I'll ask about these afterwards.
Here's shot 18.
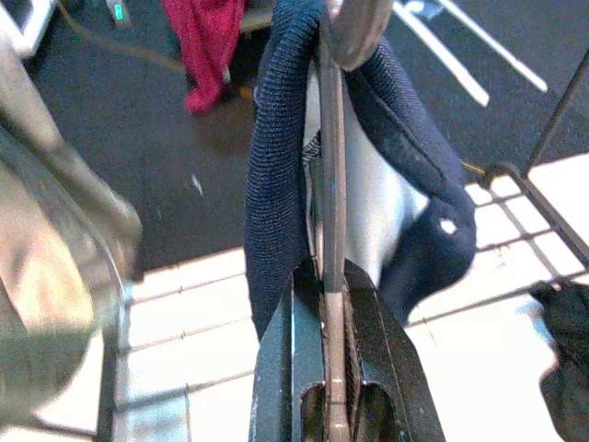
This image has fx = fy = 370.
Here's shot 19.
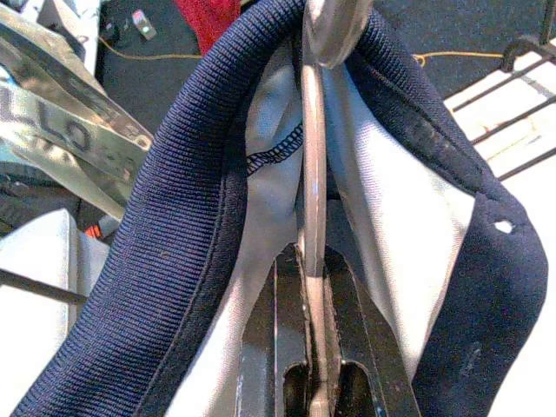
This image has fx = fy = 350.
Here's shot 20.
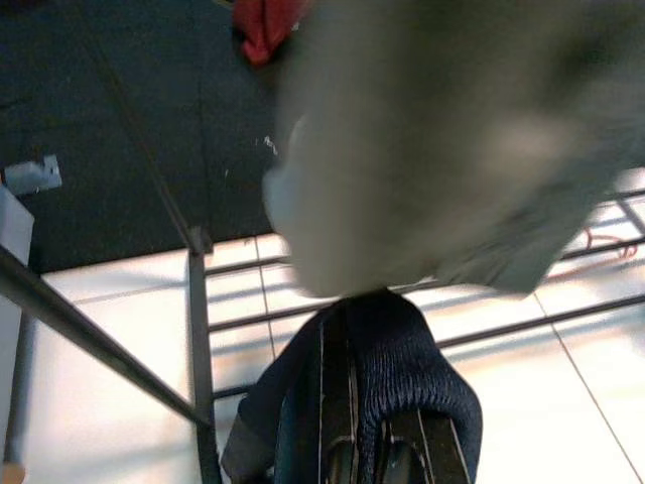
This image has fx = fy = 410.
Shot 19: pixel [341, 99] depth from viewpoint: 99 millimeters
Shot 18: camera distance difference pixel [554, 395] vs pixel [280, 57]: 642 millimeters
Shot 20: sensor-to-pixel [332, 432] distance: 67 millimeters
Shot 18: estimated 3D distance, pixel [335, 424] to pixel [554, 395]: 881 millimeters
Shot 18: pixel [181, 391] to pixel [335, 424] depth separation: 737 millimeters
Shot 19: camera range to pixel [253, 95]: 90 millimeters
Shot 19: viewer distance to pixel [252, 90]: 89 millimeters
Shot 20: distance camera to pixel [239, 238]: 920 millimeters
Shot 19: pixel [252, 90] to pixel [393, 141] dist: 46 millimeters
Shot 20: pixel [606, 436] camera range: 726 millimeters
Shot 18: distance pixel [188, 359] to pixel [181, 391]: 67 millimeters
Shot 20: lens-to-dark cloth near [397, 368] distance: 75 millimeters
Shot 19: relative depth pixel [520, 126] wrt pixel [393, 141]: 734 millimeters
